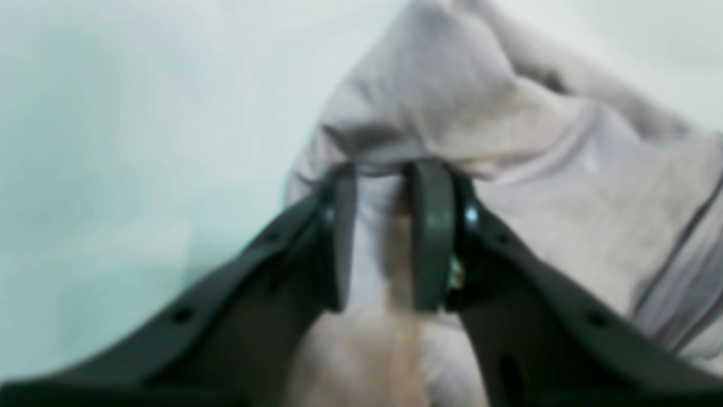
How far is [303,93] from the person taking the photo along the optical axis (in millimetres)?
117

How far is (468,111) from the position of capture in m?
0.115

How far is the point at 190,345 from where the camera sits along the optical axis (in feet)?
0.186

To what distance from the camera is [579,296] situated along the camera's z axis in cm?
6.3

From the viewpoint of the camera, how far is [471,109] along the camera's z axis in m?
0.115

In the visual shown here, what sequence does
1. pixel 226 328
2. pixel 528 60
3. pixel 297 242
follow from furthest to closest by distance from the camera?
pixel 528 60, pixel 297 242, pixel 226 328

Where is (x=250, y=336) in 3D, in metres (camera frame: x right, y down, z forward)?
(-0.021, 0.026, 0.071)

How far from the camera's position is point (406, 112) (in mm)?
111

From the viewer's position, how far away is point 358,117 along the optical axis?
111 millimetres

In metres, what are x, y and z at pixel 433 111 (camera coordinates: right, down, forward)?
(0.023, -0.030, 0.112)

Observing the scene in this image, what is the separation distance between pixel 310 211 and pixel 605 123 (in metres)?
0.112

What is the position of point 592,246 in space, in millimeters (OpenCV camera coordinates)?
(90, 17, 131)

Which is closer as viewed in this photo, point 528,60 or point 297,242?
point 297,242

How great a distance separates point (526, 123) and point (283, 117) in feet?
0.269

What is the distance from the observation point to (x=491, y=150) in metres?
0.118

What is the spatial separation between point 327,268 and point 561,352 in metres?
0.059

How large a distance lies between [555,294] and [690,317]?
0.454 feet

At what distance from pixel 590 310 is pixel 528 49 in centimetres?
9.6

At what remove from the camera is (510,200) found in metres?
0.123

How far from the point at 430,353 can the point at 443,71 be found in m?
0.094

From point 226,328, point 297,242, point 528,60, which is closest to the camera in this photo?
point 226,328

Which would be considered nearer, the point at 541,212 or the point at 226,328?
the point at 226,328
